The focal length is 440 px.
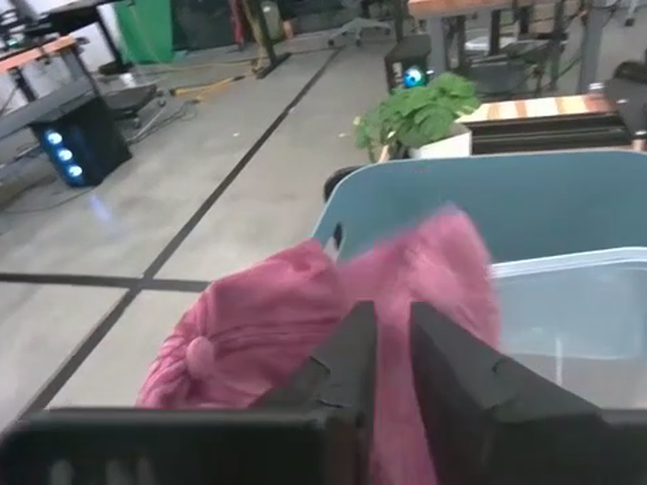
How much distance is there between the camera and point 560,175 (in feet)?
1.192

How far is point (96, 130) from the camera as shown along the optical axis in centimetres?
319.1

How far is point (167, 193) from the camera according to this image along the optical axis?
2.834 meters

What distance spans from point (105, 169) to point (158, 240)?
4.073ft

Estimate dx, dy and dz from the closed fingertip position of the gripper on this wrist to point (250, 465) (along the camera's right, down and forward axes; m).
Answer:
(-0.024, -0.002, -0.072)

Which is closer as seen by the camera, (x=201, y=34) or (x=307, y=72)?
(x=307, y=72)

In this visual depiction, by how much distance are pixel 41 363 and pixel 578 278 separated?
6.886ft

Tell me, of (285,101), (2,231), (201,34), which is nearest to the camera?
(2,231)

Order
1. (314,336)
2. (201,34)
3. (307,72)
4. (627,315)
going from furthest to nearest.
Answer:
1. (201,34)
2. (307,72)
3. (627,315)
4. (314,336)

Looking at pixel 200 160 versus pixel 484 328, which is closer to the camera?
pixel 484 328

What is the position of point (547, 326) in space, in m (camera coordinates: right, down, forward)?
(0.129, 0.048, 0.240)

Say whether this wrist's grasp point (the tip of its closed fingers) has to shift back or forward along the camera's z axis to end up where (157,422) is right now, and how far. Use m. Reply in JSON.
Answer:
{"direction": "back", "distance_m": 0.073}

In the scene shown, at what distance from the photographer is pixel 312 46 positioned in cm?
489.9

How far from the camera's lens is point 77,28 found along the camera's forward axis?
368.3 centimetres

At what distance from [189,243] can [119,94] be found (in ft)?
7.389

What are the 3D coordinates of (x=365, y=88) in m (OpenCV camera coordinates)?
(0.354, -1.269, 3.588)

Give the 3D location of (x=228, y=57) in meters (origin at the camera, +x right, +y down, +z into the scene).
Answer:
(-1.090, -2.141, 5.140)

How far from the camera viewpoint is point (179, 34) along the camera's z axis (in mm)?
5220

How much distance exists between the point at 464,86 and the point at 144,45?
5195mm

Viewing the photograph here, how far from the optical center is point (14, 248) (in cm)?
270.3

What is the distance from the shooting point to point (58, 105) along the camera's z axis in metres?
3.099

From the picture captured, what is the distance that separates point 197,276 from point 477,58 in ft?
7.207

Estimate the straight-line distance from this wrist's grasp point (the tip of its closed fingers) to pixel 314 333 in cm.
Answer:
4.4

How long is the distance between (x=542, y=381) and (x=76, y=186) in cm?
366.8

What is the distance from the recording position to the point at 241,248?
84.54 inches

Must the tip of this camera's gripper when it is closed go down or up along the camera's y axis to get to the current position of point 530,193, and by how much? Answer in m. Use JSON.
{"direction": "up", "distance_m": 0.064}

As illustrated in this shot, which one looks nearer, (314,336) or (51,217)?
(314,336)
